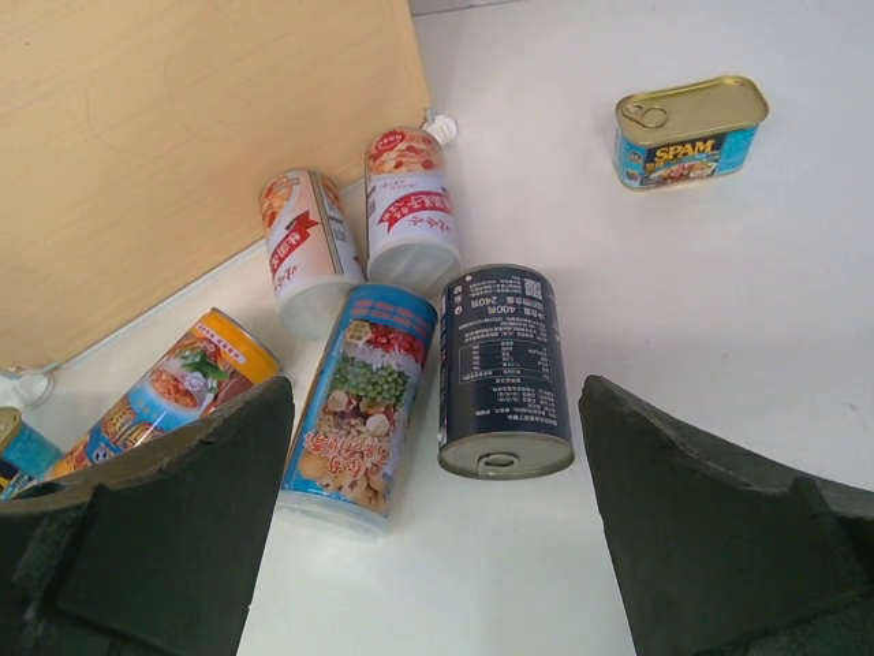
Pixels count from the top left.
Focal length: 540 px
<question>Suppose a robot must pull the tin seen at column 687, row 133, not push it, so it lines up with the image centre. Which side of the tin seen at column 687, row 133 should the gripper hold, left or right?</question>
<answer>Left.</answer>
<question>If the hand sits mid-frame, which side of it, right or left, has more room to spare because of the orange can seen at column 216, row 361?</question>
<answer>Right.</answer>
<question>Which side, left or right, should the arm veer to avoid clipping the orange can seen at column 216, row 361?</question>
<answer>Right.</answer>
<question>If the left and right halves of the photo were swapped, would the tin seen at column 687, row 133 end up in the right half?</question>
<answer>No.</answer>
